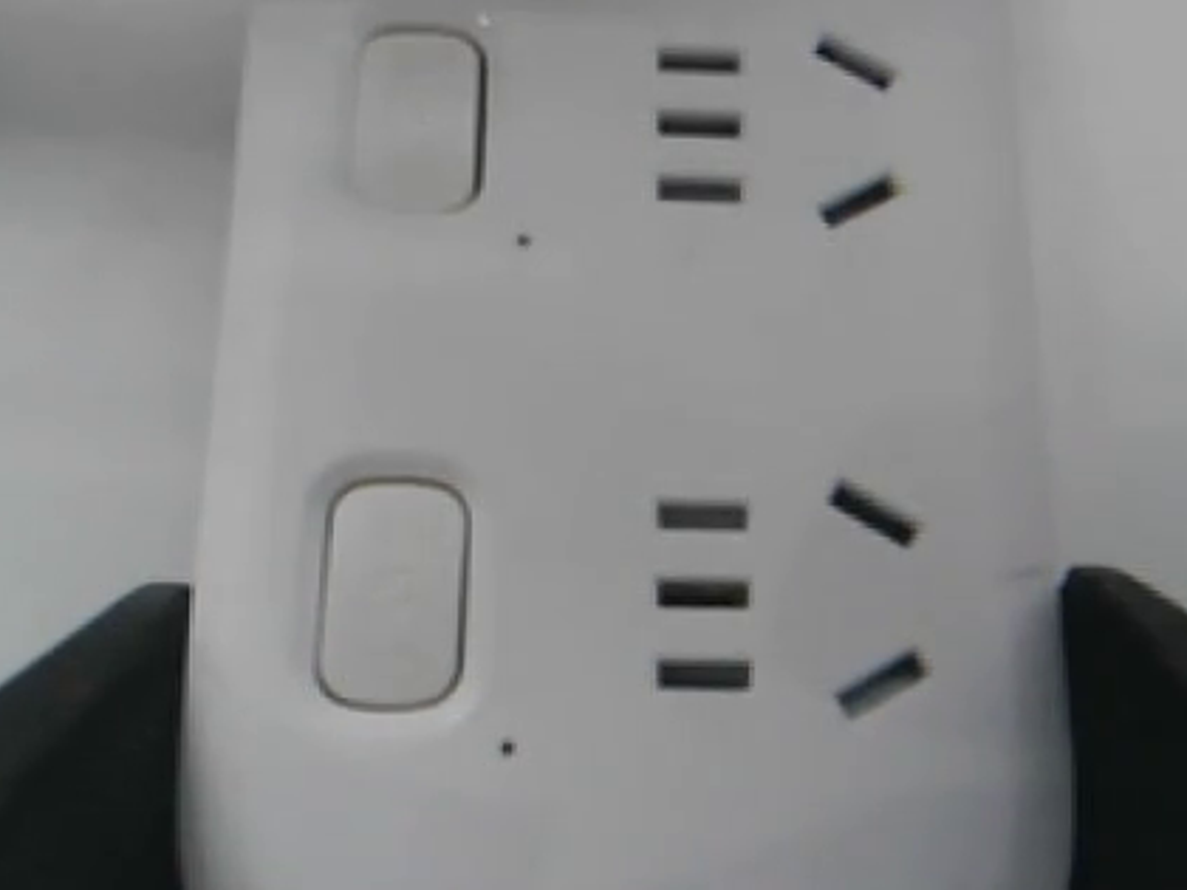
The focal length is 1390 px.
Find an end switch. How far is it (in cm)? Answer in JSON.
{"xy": [394, 586], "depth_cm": 10.7}
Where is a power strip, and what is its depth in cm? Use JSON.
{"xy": [623, 312], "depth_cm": 11.4}
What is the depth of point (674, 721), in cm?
10.5
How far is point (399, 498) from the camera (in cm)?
10.9
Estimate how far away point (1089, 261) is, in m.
0.15
